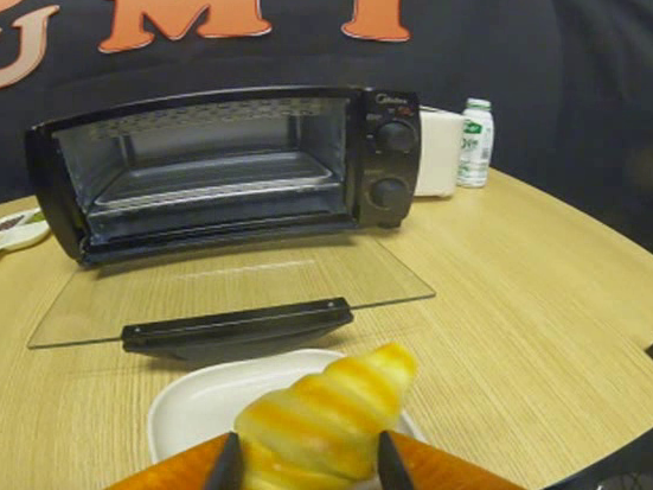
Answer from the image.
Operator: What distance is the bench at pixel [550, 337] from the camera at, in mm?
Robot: Somewhere near 264 millimetres.
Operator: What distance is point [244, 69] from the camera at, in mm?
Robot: Somewhere near 820 millimetres.
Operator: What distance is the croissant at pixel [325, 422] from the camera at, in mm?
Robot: Somewhere near 131 millimetres.
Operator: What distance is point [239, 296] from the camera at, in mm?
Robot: Somewhere near 315 millimetres.
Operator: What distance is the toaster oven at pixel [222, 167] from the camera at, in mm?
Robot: Somewhere near 462 millimetres.
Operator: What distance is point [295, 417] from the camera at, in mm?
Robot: Somewhere near 134 millimetres.
